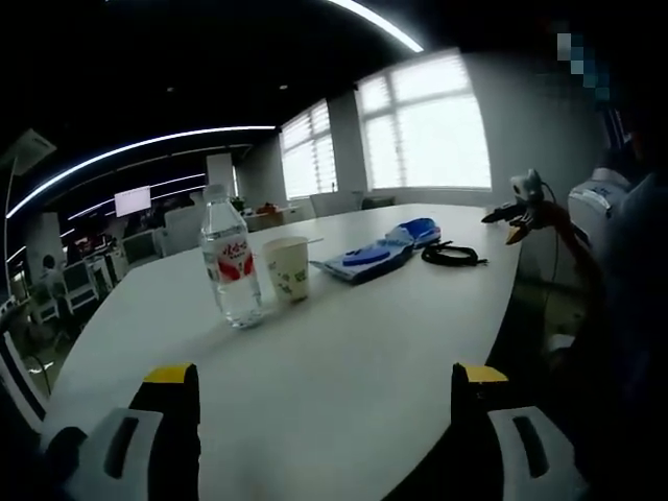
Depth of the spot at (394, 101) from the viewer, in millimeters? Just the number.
2276
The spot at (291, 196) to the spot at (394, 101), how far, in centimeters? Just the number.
309.8
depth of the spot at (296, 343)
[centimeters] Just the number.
22.2
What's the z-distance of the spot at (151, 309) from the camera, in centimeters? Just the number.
31.7
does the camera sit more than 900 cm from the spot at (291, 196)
No.
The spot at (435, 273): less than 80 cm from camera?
Yes.
